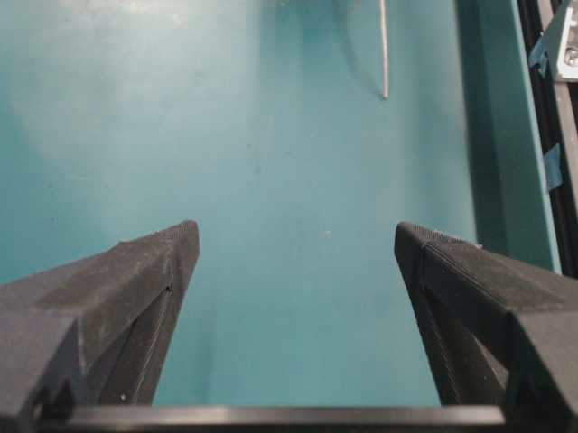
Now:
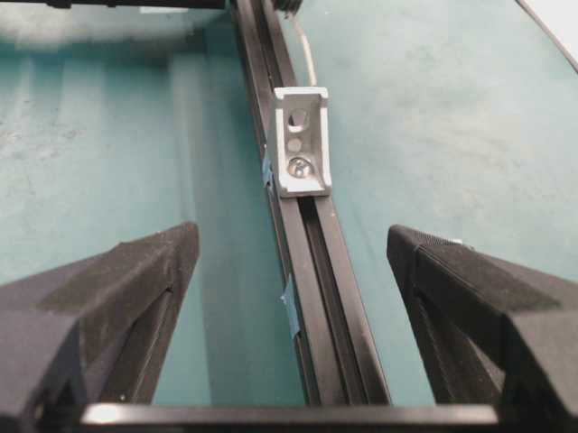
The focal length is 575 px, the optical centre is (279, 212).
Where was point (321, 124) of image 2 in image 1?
out of view
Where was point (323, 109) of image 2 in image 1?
out of view
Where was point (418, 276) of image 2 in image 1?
on the gripper
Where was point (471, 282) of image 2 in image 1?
on the gripper
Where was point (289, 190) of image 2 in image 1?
[563, 76]
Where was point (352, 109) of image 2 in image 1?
out of view
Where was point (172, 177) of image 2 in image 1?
[441, 45]
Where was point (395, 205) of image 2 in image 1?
out of view
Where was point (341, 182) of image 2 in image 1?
out of view
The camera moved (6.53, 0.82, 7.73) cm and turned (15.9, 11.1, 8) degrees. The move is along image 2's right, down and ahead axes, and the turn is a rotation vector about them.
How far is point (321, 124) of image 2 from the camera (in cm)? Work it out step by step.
In image 1: out of view, so can't triangulate
Estimated depth ≈ 20.4 cm
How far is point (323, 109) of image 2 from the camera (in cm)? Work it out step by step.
In image 1: out of view, so can't triangulate
Estimated depth ≈ 20.4 cm
